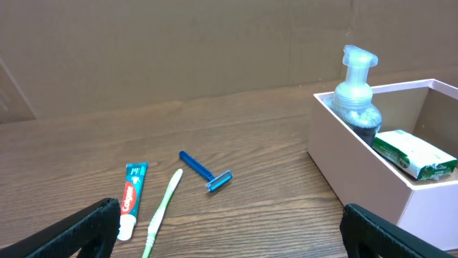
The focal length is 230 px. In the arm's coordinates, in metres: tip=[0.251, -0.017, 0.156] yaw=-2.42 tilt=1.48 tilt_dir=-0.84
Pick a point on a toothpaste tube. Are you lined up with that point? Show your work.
Toothpaste tube: pixel (136, 172)
Where the gripper would land, going straight down: below the picture
Offset right in the picture ~ -0.156 m
Offset up in the picture ~ 0.208 m
Picture right, in the arm's axes = (cos(yaw), sin(yaw)) = (cos(-2.42), sin(-2.42)) = (-0.751, -0.661)
Picture up, in the arm's axes = (-sin(yaw), cos(yaw)) = (0.661, -0.751)
Move = offset right * picture right + offset up * picture up = -0.156 * (-0.751, -0.661) + 0.208 * (0.661, -0.751) = (0.255, -0.053) m
Goal = tip + move = (0.251, -0.017) + (0.255, -0.053) = (0.506, -0.070) m
Length of the move = sqrt(0.255**2 + (-0.053)**2) = 0.260 m
Lined up (within 0.02 m)? 0.260 >= 0.02, so no
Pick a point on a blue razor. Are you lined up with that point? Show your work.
Blue razor: pixel (218, 181)
Where the gripper would land, going straight down: below the picture
Offset right in the picture ~ -0.027 m
Offset up in the picture ~ 0.175 m
Picture right, in the arm's axes = (cos(yaw), sin(yaw)) = (cos(-2.42), sin(-2.42)) = (-0.751, -0.661)
Picture up, in the arm's axes = (-sin(yaw), cos(yaw)) = (0.661, -0.751)
Move = offset right * picture right + offset up * picture up = -0.027 * (-0.751, -0.661) + 0.175 * (0.661, -0.751) = (0.136, -0.114) m
Goal = tip + move = (0.251, -0.017) + (0.136, -0.114) = (0.387, -0.131) m
Length of the move = sqrt(0.136**2 + (-0.114)**2) = 0.177 m
Lined up (within 0.02 m)? 0.177 >= 0.02, so no
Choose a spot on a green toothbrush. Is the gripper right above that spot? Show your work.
Green toothbrush: pixel (154, 224)
Where the gripper would land, going straight down: below the picture
Offset right in the picture ~ -0.104 m
Offset up in the picture ~ 0.118 m
Picture right, in the arm's axes = (cos(yaw), sin(yaw)) = (cos(-2.42), sin(-2.42)) = (-0.751, -0.661)
Picture up, in the arm's axes = (-sin(yaw), cos(yaw)) = (0.661, -0.751)
Move = offset right * picture right + offset up * picture up = -0.104 * (-0.751, -0.661) + 0.118 * (0.661, -0.751) = (0.156, -0.020) m
Goal = tip + move = (0.251, -0.017) + (0.156, -0.020) = (0.407, -0.037) m
Length of the move = sqrt(0.156**2 + (-0.020)**2) = 0.157 m
Lined up (within 0.02 m)? 0.157 >= 0.02, so no
